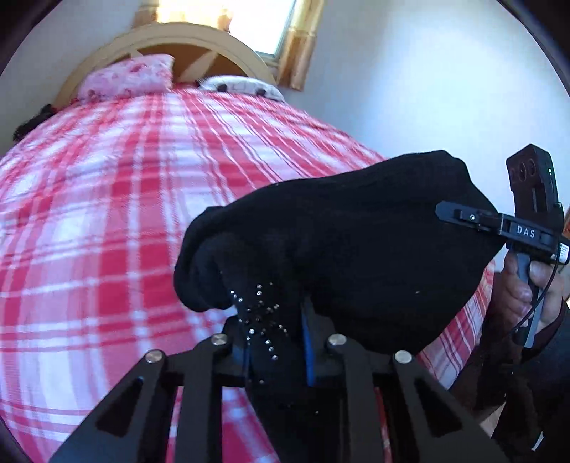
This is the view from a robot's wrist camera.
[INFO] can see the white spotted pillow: yes
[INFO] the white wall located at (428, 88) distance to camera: 965 millimeters
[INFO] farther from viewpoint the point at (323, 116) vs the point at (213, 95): the point at (323, 116)
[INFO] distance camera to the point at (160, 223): 196 millimeters
